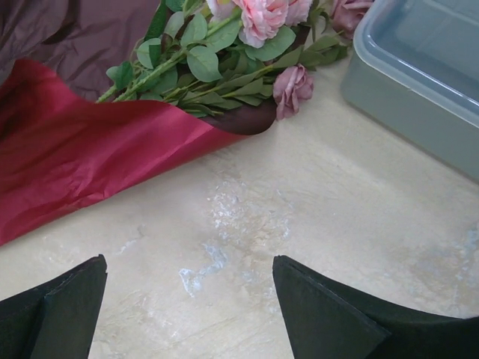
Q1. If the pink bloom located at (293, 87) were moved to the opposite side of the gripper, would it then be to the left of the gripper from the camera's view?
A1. Yes

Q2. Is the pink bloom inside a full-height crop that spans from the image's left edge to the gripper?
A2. No

